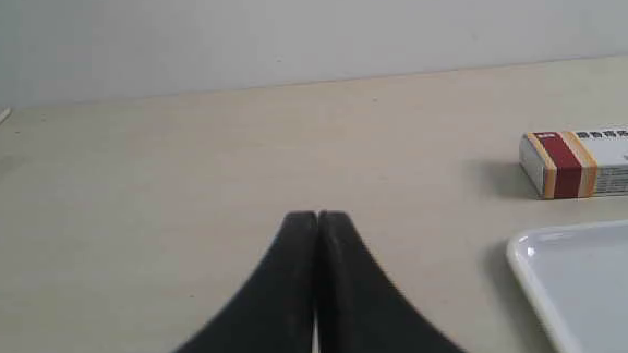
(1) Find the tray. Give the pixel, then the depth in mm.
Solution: (535, 268), 371 millimeters
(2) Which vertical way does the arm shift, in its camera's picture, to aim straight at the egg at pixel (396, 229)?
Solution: I can't tell, because I don't see any egg.
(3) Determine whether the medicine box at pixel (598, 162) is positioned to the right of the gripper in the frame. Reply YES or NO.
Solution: YES
